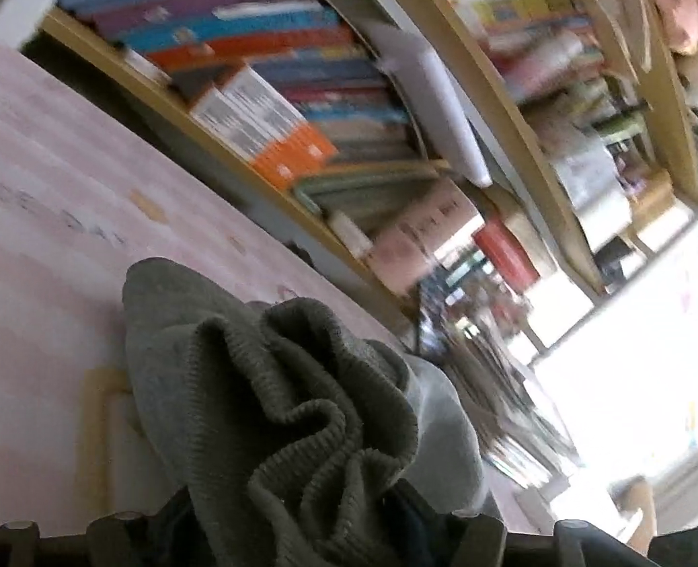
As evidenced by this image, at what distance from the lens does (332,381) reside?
0.12m

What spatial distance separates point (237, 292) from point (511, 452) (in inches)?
19.15

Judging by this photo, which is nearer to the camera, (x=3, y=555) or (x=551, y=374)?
(x=3, y=555)

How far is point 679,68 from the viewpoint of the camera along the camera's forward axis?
612mm

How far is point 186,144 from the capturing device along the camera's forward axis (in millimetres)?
523

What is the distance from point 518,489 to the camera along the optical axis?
676 mm

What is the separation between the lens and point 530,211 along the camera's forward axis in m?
0.81

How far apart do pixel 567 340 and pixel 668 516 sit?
3.12 metres

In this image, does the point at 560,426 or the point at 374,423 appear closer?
the point at 374,423

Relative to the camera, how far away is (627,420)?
2.06 m

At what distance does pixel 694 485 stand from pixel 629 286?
124.34 inches

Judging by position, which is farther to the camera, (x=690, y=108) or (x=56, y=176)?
(x=690, y=108)

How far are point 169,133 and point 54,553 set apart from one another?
509mm

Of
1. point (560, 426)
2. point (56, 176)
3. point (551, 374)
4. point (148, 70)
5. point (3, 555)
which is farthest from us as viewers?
point (551, 374)

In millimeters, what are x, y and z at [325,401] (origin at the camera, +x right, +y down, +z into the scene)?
(-5, 27, 113)

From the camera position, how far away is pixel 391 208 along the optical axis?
0.70 metres

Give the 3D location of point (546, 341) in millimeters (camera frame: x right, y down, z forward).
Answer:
(375, 98, 897)

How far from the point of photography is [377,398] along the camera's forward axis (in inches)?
4.77

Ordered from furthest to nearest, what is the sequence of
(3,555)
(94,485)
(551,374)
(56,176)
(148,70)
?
(551,374)
(148,70)
(56,176)
(94,485)
(3,555)

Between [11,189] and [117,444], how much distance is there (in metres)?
0.15

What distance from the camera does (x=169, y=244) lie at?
0.33 meters

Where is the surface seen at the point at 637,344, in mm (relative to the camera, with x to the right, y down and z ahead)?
(1073, 178, 1636)

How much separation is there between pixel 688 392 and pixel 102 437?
2.72m
